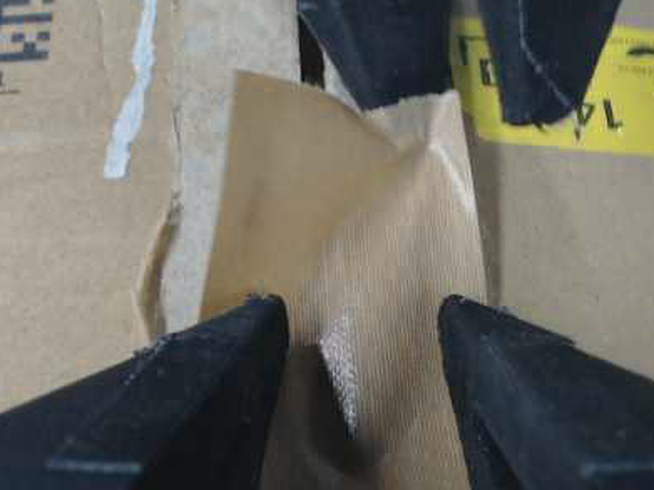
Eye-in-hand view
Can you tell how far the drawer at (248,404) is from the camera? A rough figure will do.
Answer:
I can't see the drawer here.
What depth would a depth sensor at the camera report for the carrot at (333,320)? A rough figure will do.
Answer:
There isn't a carrot in this view.
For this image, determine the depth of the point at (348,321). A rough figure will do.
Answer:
about 0.17 metres
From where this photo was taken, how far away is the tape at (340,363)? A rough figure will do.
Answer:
about 0.17 metres
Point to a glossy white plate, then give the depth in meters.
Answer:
I can't see the glossy white plate here.
